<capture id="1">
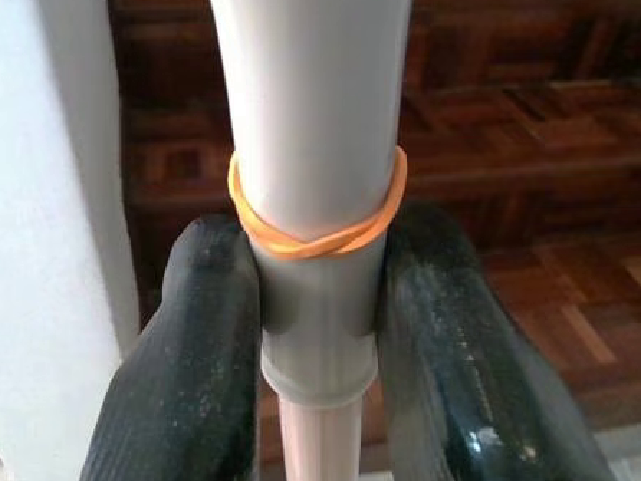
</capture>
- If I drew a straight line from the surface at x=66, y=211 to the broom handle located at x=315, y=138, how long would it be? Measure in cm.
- 39.5 cm.
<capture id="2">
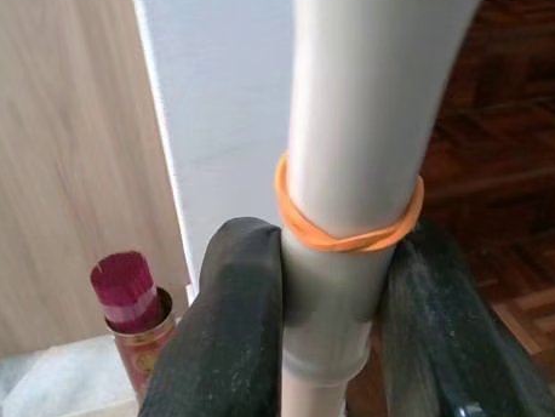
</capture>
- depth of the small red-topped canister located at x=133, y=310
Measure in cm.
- 76.9 cm.
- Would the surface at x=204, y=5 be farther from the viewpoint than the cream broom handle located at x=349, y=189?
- Yes.
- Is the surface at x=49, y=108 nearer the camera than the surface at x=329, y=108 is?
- No.
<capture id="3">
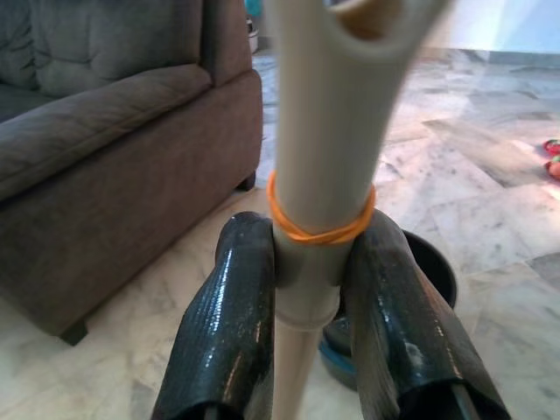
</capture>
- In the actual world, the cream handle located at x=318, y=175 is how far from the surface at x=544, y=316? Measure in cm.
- 108.5 cm.
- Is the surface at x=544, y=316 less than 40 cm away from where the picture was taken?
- No.
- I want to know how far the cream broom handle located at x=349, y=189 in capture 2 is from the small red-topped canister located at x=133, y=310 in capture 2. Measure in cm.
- 75.6 cm.
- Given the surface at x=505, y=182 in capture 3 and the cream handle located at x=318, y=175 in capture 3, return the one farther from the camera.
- The surface at x=505, y=182 in capture 3.
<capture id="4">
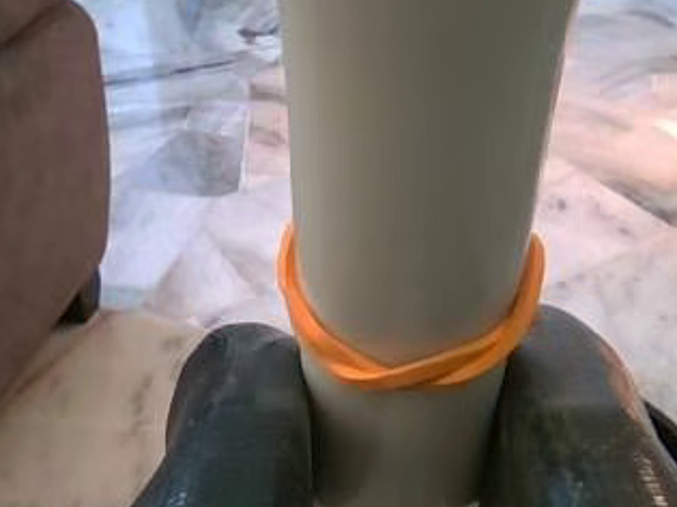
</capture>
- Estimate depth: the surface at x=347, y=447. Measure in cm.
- 8.5 cm.
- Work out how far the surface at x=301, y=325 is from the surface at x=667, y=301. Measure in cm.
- 130.6 cm.
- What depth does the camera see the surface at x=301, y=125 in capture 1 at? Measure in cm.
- 6.5 cm.
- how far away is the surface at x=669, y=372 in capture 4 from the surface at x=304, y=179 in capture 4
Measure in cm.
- 119.7 cm.
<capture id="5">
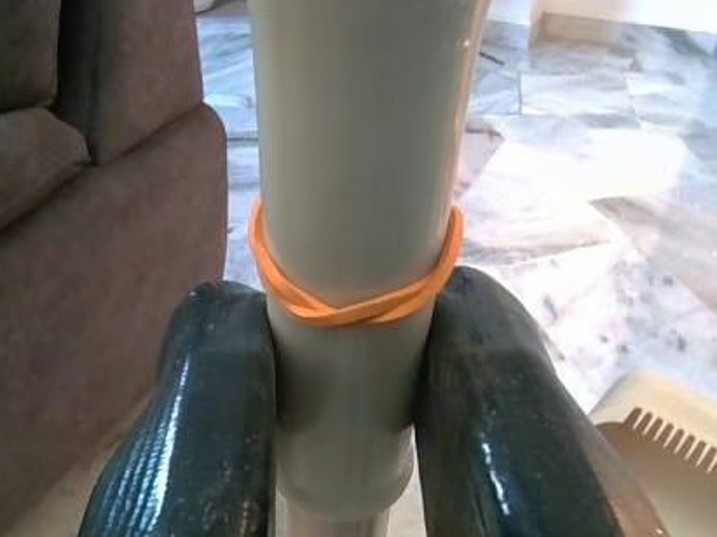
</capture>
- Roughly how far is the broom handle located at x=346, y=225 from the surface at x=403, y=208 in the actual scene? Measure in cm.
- 0.6 cm.
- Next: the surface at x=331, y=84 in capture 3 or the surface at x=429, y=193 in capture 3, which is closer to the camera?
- The surface at x=331, y=84 in capture 3.
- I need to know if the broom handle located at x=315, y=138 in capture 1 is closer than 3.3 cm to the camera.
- No.
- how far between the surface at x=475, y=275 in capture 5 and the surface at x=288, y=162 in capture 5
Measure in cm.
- 3.1 cm.
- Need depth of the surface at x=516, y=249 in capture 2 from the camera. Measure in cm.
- 91.9 cm.
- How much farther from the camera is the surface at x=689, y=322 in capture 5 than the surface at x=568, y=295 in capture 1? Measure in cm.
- 38.5 cm.
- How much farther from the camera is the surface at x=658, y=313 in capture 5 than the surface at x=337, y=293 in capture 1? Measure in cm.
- 121.0 cm.
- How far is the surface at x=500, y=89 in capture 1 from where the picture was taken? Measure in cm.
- 99.9 cm.
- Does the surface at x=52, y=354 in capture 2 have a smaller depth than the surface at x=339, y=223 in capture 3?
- No.
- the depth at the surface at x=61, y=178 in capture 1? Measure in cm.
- 39.3 cm.
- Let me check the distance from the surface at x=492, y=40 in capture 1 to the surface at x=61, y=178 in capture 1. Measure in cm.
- 77.8 cm.
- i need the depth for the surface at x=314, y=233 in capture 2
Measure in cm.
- 7.3 cm.
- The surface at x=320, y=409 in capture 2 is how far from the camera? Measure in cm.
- 11.4 cm.
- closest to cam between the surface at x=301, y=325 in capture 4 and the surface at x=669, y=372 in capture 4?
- The surface at x=301, y=325 in capture 4.
